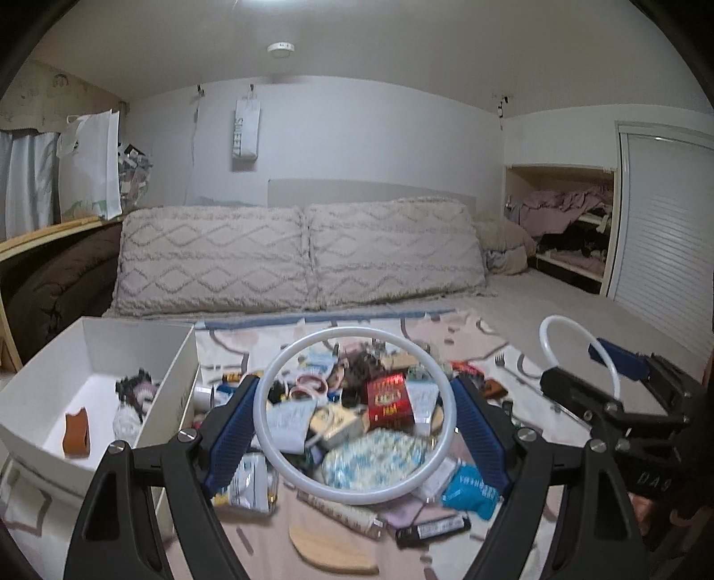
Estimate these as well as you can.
Prompt: Out of point (347, 120) and point (475, 196), which is closer in?
Response: point (347, 120)

Prompt: I need to know: is point (311, 308) nearer the camera than point (492, 203) is?
Response: yes

Prompt: Is point (285, 341) at less than 1 meter from the camera?
Response: yes

Prompt: What's the depth to point (291, 365)?
Response: approx. 0.499 meters

Prompt: Range to point (409, 536)?
Response: approx. 0.194 meters

